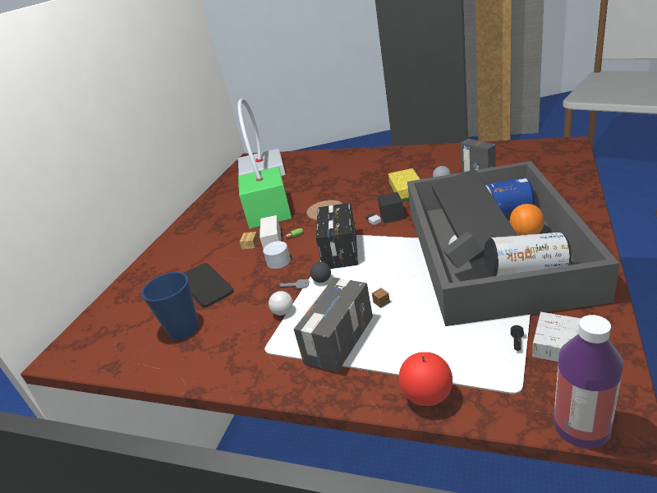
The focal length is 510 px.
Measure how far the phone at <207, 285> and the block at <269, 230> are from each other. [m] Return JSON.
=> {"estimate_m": 0.177}
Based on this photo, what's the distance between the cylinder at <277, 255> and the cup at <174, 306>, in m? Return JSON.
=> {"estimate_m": 0.242}
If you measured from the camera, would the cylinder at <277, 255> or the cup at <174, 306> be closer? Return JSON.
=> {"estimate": "cup"}
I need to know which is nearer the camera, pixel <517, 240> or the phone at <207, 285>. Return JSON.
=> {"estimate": "pixel <517, 240>"}
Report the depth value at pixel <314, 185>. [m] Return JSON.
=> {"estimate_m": 1.347}
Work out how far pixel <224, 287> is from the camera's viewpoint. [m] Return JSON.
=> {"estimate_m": 1.010}
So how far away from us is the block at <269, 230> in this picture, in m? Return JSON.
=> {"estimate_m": 1.097}
